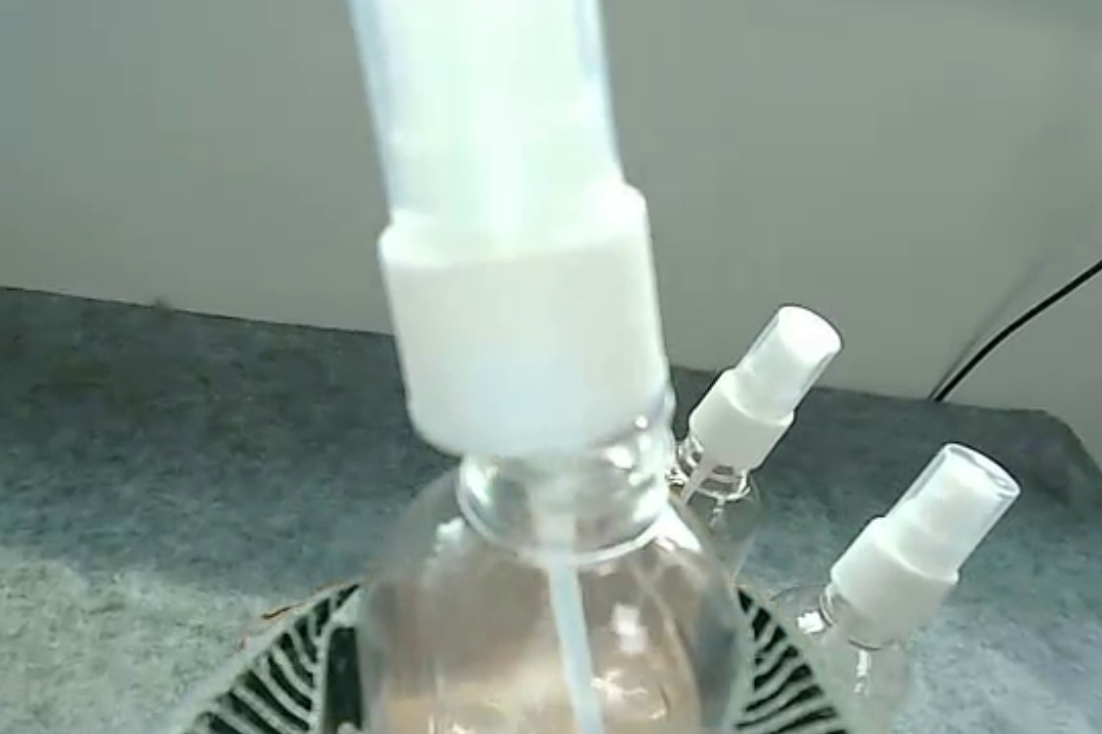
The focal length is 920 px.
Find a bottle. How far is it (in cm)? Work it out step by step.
Location: (741, 420)
Edge pixels: (695, 408), (773, 443)
Span in pixels = sqrt((773 - 695)^2 + (443 - 408)^2) = 85 px
Actual span ≈ 2.2 cm
Distance = focal length * actual span / span in pixels = 920 * 2.2 / 85 = 23.8 cm
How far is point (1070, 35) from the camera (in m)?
0.407
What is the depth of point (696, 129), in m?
0.409
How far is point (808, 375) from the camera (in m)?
0.232
